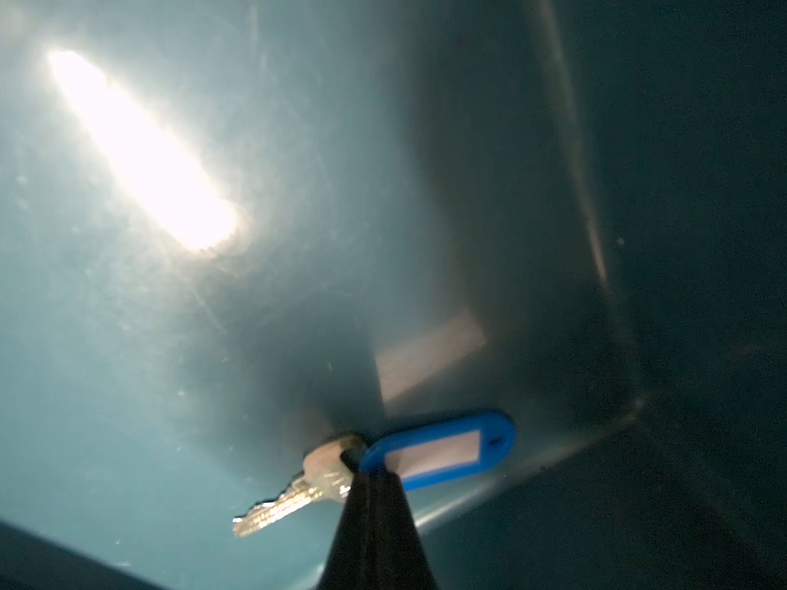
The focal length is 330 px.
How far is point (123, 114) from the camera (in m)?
0.056
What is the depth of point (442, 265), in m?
0.081
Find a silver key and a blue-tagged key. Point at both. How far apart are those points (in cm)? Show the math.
Silver key: pixel (323, 482), depth ≈ 9.7 cm
Blue-tagged key: pixel (444, 451), depth ≈ 9.6 cm
Offset in the image plane ≈ 3.7 cm
Depth offset = 9.7 - 9.6 = 0.1 cm
Total distance = √(offset in the image plane² + depth offset²) = √(3.7² + 0.1²) = 3.7 cm
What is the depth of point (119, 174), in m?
0.060
